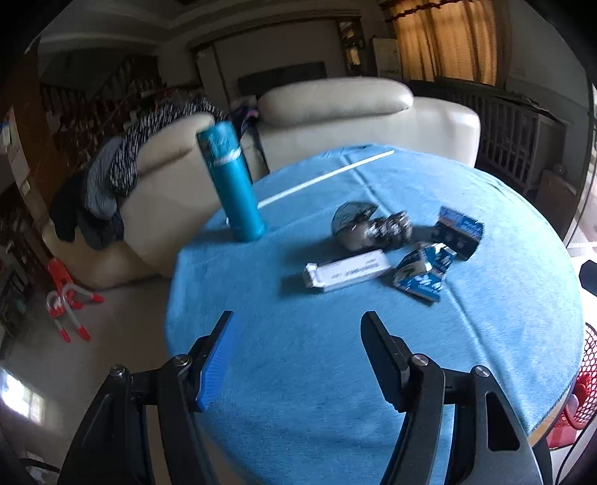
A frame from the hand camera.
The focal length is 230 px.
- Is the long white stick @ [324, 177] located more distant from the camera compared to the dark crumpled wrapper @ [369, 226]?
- Yes.
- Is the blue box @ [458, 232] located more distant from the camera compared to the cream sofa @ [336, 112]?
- No.
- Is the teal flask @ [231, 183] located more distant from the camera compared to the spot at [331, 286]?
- Yes.
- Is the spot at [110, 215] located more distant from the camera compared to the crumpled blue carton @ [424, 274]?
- Yes.
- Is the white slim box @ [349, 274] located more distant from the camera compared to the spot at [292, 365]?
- Yes.
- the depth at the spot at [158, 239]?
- Around 92.1 centimeters.
